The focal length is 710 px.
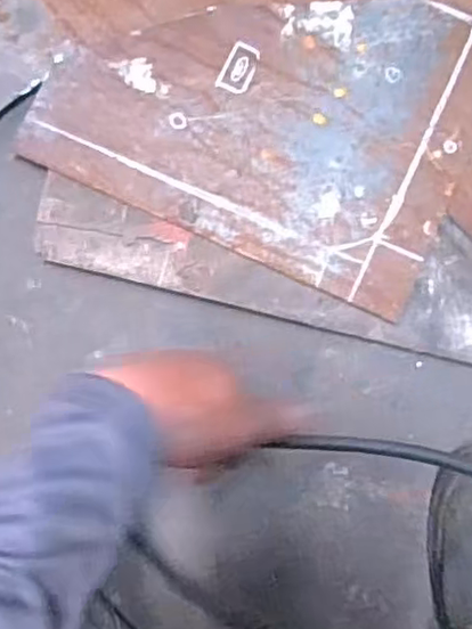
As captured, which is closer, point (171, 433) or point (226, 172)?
point (171, 433)

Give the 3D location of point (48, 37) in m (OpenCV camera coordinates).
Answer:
(-0.164, -0.242, 0.614)

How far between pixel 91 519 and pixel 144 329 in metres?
0.302

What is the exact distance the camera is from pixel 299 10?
0.624m

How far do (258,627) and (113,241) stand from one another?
338 millimetres

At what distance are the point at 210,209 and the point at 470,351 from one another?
0.247 meters

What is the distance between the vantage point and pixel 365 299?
601 mm

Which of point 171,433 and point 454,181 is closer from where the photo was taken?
point 171,433

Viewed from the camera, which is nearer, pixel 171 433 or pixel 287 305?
pixel 171 433

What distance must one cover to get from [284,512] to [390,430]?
113mm

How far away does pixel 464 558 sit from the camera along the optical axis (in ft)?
1.762

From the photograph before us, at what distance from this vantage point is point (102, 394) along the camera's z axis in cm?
31.7

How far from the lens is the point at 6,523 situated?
11.25 inches

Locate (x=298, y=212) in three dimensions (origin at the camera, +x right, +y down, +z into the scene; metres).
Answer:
(0.052, -0.086, 0.602)

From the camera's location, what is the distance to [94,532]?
31.0 centimetres

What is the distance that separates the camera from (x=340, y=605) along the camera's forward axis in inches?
23.43

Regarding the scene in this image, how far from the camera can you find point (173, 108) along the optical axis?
0.609m

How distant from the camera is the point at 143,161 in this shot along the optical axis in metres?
0.602

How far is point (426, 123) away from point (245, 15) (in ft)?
0.597

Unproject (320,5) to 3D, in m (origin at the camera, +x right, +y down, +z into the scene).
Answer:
(0.073, -0.269, 0.626)

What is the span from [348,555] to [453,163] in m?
0.340
